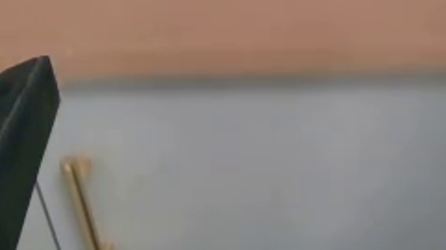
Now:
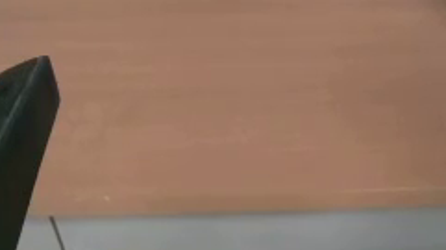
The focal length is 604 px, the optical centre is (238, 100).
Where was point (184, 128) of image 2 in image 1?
out of view
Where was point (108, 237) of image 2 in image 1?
[71, 115]
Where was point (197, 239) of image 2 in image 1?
[177, 119]
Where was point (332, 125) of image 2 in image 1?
out of view
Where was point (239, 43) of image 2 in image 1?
out of view
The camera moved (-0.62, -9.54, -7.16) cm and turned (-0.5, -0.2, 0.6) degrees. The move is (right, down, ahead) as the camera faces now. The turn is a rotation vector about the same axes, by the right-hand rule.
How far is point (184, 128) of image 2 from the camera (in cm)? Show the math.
Match in image 1: out of view, so can't triangulate
Depth ≈ 46.2 cm
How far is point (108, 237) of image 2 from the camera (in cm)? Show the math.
Match in image 1: (71, 115)
Lens distortion: small
Without the rotation = (71, 115) rotated by (0.5, 0.2, -0.6) degrees = (73, 111)
Disparity in y = 111 − 237 = -126 px
Pixels from centre = 111 − 100 = 11 px
Depth = (focal length × move down − pixels from centre × move ahead) ÷ disparity = (604 × (-9.54) − 11 × (-7.16)) ÷ (-126) = (-5762.16 − (-78.76)) ÷ (-126) = -5683.4 ÷ (-126) = 45.1 cm
